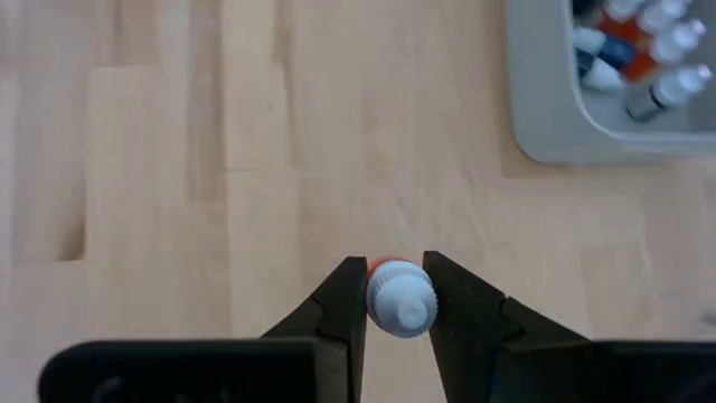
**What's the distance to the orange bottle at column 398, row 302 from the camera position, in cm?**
~8.5cm.

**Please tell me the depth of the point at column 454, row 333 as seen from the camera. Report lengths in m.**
~0.077m.

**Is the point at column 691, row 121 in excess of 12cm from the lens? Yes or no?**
Yes.

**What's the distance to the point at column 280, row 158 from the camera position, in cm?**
~24.6cm.

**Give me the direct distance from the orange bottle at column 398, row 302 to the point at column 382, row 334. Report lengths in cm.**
~16.3cm.

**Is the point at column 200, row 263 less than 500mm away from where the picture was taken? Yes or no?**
Yes.

